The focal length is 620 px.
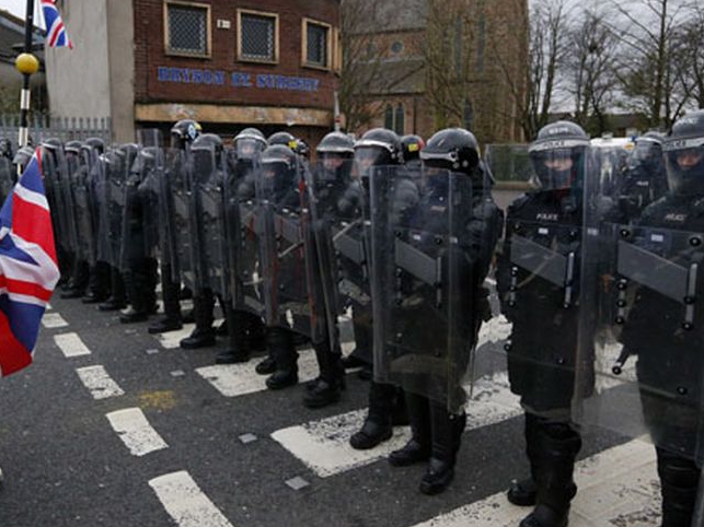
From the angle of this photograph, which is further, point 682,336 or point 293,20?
point 293,20

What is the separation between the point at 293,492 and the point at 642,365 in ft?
6.58

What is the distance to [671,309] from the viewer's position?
2.56 metres

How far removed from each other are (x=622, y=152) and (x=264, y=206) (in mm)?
2876

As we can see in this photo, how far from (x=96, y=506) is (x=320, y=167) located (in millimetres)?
2643

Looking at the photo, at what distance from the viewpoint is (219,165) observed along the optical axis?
561 cm

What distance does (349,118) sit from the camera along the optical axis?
30259 millimetres

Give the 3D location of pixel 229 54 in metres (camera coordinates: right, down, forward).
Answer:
(-3.77, -6.42, 18.54)

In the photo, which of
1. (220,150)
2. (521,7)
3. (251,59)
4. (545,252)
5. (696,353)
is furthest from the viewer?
(521,7)

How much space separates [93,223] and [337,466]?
5322 millimetres

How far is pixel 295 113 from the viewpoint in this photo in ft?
67.0

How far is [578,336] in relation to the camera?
9.58 feet

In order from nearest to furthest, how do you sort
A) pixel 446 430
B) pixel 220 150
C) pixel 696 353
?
1. pixel 696 353
2. pixel 446 430
3. pixel 220 150

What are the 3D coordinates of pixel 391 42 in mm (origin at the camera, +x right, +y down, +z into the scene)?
(2457, -14216, 39742)

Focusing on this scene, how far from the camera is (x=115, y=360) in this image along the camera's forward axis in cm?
579

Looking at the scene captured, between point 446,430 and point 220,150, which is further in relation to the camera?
point 220,150

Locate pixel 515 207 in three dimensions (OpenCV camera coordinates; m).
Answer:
(0.80, -0.28, 3.13)

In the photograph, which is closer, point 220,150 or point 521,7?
point 220,150

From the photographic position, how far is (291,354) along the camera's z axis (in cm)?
529

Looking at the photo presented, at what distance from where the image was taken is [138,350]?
6096mm

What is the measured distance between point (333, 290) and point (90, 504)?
215 cm

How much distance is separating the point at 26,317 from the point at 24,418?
197 centimetres

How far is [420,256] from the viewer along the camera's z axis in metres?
3.41
